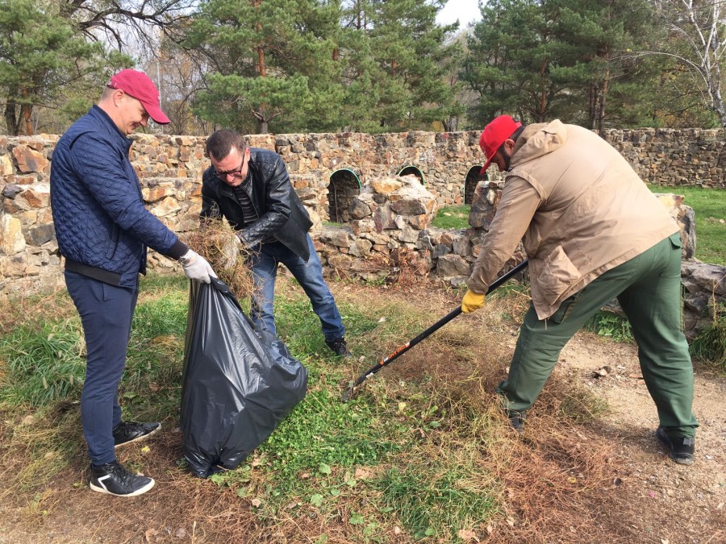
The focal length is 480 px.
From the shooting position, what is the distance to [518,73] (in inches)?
748

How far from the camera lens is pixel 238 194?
3.04 metres

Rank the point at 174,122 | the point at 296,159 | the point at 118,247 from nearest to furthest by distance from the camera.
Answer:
the point at 118,247 < the point at 296,159 < the point at 174,122

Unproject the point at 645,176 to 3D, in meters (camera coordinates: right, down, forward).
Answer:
(9.50, -3.20, 16.11)

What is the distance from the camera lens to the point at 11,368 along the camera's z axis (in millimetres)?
3131

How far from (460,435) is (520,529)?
58cm

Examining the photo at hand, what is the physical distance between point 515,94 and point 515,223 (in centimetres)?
1938

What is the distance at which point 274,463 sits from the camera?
246 centimetres

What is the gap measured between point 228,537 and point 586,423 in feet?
6.70

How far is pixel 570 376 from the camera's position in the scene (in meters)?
3.25

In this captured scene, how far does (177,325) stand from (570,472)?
2970mm

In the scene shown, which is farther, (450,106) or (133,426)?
(450,106)

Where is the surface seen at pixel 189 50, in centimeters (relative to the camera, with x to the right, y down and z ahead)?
(-623, -798, 1725)

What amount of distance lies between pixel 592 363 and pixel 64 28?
13385mm

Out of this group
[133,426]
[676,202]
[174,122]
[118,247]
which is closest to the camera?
[118,247]

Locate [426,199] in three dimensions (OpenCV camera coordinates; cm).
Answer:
(73, -83, 550)

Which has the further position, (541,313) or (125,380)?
(125,380)

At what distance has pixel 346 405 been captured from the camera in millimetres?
2908

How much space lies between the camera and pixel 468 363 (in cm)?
325

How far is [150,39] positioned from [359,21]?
8.49 meters

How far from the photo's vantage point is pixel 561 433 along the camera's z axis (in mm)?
2645

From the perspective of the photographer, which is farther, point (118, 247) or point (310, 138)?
point (310, 138)

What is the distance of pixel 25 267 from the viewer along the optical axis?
455cm
